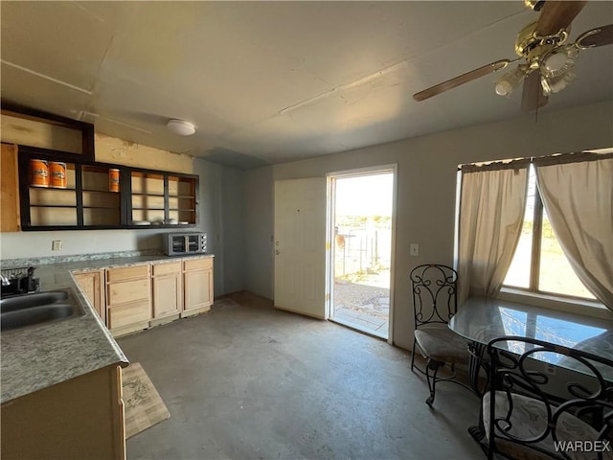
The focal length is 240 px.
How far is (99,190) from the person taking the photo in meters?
3.08

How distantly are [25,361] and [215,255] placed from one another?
3.45m

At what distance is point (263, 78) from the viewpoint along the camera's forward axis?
179cm

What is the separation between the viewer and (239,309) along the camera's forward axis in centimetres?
391

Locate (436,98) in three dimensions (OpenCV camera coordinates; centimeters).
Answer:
(100, -101, 188)

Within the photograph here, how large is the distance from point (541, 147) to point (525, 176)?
0.24m

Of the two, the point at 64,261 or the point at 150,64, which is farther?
the point at 64,261

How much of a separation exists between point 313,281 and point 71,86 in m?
3.26

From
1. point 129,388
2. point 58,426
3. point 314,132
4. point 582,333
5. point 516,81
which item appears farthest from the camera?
point 314,132

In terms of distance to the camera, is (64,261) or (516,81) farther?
(64,261)

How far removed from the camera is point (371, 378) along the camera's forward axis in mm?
2268

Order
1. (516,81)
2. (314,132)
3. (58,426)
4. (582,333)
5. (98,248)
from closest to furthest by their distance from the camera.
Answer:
(58,426) < (516,81) < (582,333) < (314,132) < (98,248)

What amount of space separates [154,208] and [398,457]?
3.88 meters

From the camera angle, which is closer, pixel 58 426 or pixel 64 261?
pixel 58 426

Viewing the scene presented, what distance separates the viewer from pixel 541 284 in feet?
6.85

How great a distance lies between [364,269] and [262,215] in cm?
289

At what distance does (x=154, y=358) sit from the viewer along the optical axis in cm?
253

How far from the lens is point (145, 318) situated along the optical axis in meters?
3.10

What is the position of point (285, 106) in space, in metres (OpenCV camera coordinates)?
(-0.19, -1.11, 2.20)

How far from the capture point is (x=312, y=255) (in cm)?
358

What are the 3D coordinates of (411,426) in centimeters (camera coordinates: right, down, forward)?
(75, 140, 174)

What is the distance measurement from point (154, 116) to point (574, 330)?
3.91 m

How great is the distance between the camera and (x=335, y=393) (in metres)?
2.07
